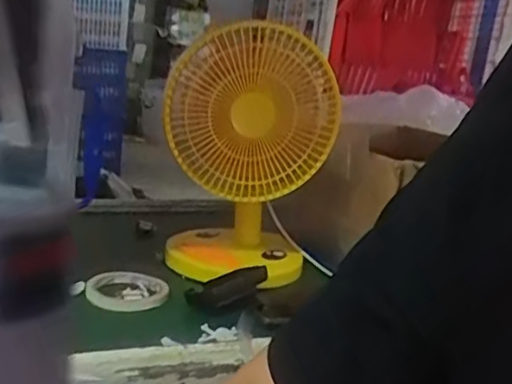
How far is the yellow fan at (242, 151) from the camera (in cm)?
84.8
